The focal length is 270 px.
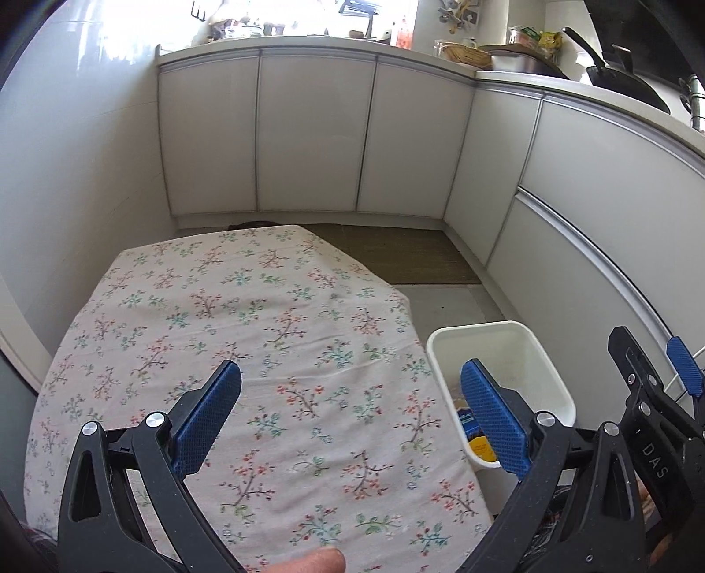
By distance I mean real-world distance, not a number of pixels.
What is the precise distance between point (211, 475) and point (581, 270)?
2.504 feet

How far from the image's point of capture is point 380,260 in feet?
3.229

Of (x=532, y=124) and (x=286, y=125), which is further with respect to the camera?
(x=286, y=125)

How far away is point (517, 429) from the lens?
61 mm

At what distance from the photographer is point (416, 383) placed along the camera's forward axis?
0.320m

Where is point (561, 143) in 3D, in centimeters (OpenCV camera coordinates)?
(53.7, -37.3, 46.7)

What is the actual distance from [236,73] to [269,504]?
1.082 metres

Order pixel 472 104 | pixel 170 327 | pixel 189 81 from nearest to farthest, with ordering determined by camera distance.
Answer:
pixel 170 327
pixel 189 81
pixel 472 104

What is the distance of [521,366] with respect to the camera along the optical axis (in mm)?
412

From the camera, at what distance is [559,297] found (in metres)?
0.540

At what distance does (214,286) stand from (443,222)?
1.057 meters

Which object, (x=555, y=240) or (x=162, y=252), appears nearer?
(x=162, y=252)

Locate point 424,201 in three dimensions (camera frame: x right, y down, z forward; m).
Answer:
(0.305, -0.368, 1.091)

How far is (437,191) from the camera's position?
106.7cm

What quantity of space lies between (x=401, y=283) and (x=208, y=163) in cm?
83.6

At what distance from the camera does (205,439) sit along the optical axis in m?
0.070

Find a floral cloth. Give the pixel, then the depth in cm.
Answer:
(246, 334), 34.9 cm

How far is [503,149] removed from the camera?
0.702 m
